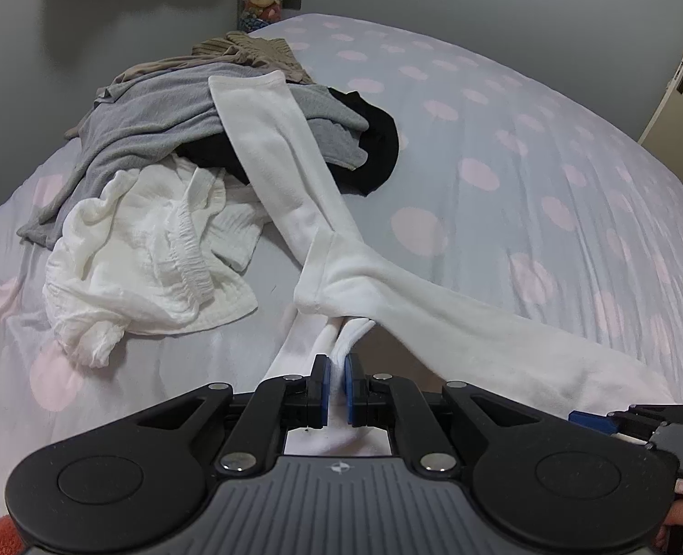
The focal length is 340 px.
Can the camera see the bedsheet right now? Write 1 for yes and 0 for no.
1
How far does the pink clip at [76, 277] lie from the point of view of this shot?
I can't find the pink clip in this picture.
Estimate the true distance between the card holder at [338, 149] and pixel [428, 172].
I can't see the card holder here.
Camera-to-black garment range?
Depth: 438mm.
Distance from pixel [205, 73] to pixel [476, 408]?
approx 464mm
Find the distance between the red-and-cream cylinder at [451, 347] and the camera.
I can't spot any red-and-cream cylinder.
